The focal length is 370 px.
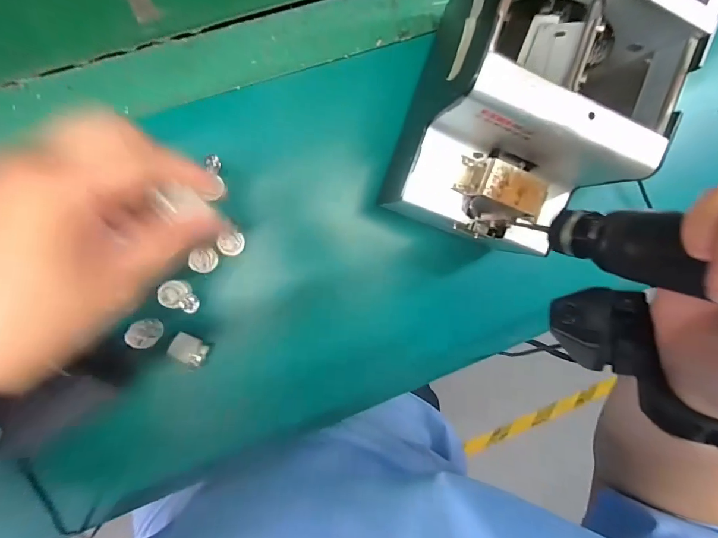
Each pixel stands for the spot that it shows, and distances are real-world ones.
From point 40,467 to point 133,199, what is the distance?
0.21m

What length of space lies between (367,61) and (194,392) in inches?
13.52

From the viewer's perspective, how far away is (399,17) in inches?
12.77

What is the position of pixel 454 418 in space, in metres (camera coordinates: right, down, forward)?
(0.329, 0.515, 1.280)

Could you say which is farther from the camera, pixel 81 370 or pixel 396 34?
pixel 396 34

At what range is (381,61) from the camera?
1.083 ft

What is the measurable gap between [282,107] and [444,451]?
0.42 metres

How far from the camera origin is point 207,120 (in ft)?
0.99

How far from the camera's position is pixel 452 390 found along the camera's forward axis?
1298mm

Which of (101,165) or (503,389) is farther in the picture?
(503,389)

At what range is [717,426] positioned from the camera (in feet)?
0.52

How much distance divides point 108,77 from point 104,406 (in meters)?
0.26

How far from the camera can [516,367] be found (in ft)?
3.92

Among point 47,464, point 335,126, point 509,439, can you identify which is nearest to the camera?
point 47,464

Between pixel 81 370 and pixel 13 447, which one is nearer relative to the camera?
pixel 13 447

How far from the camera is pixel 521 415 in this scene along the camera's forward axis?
117.0 cm

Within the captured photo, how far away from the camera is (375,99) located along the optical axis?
344 millimetres

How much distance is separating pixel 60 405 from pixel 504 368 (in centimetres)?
120.4

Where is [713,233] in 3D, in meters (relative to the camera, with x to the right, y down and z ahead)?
(0.121, -0.012, 0.127)

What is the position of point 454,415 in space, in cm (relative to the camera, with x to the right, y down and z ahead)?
(33.1, 50.7, 128.1)

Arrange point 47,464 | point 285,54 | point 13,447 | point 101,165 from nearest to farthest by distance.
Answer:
point 101,165
point 13,447
point 47,464
point 285,54

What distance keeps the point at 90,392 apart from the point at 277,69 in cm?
29.4

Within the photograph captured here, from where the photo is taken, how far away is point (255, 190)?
0.34m
